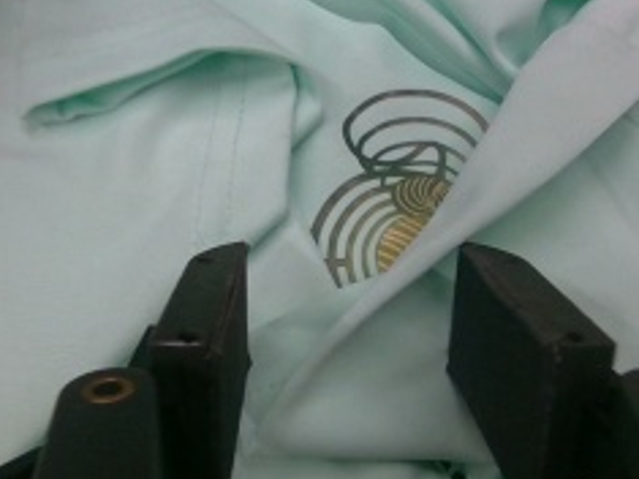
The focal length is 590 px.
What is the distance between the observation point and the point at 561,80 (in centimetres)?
11.4

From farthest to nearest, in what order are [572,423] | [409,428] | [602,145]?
[602,145] → [409,428] → [572,423]

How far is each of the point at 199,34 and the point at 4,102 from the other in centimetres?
4.4

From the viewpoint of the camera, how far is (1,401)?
94 millimetres

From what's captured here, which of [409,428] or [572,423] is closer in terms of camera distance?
[572,423]

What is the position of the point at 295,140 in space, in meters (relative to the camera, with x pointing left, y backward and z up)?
(0.005, -0.121, 0.020)

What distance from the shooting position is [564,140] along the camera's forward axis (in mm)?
104

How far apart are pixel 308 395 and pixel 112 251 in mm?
44

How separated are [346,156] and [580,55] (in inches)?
1.98

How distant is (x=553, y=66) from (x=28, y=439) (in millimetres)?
115

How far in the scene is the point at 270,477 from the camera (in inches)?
3.53

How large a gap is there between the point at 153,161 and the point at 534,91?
2.89 inches

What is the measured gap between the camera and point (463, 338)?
9.0cm

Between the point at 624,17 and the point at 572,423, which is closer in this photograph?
the point at 572,423

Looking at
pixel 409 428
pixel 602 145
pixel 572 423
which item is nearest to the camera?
pixel 572 423

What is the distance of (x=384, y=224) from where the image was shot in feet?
0.415

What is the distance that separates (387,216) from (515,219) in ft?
0.096

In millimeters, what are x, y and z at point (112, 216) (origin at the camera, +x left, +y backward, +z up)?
(39, -109, 4)

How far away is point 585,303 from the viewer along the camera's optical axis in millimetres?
101

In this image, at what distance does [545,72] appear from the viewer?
11.5 cm

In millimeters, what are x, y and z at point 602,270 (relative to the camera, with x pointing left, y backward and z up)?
(-49, -103, -5)

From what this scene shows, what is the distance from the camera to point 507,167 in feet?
0.334

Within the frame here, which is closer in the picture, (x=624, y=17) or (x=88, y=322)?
(x=88, y=322)
